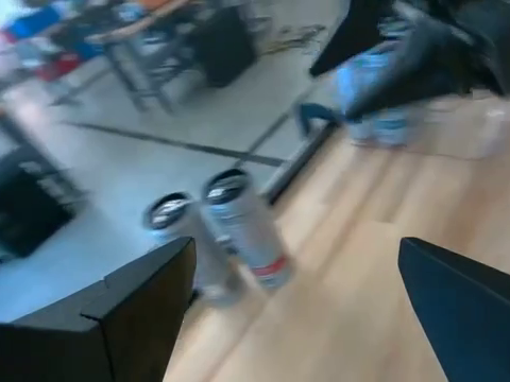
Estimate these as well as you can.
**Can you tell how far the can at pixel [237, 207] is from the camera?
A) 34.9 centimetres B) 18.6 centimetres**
A

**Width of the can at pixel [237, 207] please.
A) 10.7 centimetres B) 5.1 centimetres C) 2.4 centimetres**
B

